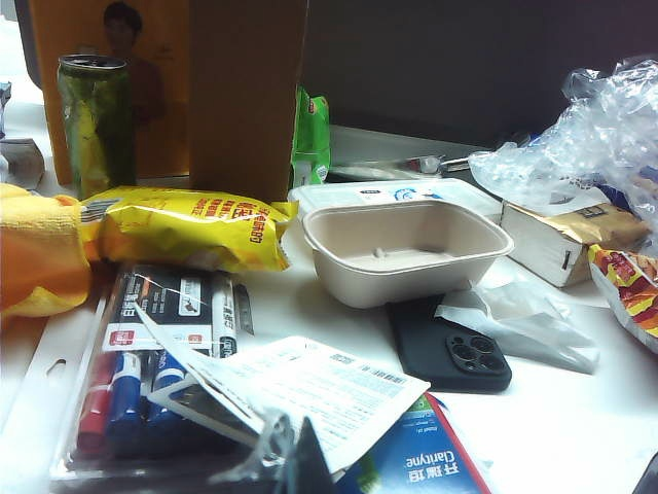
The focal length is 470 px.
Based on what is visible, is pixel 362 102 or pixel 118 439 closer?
pixel 118 439

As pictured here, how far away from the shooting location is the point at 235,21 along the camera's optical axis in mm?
363

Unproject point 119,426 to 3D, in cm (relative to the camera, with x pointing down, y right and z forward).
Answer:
(8.7, -10.6, 22.9)

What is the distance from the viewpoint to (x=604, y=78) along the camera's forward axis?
0.530 metres

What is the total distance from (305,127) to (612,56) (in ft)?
1.476

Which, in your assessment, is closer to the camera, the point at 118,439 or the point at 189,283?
the point at 118,439

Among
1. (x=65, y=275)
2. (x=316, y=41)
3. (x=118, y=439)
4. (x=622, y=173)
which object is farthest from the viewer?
(x=316, y=41)

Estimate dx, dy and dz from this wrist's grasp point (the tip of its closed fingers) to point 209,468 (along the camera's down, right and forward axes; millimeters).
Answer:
(76, -57, 149)

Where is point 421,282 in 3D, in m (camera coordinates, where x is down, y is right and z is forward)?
(0.028, 0.067, 0.378)

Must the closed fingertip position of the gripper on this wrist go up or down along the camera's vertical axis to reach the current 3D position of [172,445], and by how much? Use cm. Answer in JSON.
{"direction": "down", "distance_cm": 6.3}

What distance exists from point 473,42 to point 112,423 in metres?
0.626

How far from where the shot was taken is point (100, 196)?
1.289 ft

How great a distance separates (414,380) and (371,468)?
0.076 meters

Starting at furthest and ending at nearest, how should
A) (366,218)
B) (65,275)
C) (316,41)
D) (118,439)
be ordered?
(316,41) > (366,218) > (65,275) > (118,439)

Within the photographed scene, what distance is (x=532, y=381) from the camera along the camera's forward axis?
350 mm

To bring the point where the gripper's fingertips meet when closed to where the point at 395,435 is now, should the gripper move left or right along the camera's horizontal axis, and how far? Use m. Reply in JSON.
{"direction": "right", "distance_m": 0.040}

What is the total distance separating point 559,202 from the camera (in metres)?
0.518

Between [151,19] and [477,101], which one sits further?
[477,101]

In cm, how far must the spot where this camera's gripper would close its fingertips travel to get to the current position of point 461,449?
19.0

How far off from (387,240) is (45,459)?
1.065 feet

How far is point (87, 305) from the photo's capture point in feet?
1.158

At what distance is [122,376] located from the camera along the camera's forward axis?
0.254m

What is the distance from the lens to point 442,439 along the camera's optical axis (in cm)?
25.7

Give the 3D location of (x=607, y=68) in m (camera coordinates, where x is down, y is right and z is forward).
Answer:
(-0.250, 0.374, 0.652)

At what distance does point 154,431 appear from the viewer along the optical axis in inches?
9.25

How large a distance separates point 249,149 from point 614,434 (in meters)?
0.355

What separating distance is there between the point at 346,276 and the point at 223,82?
0.621 feet
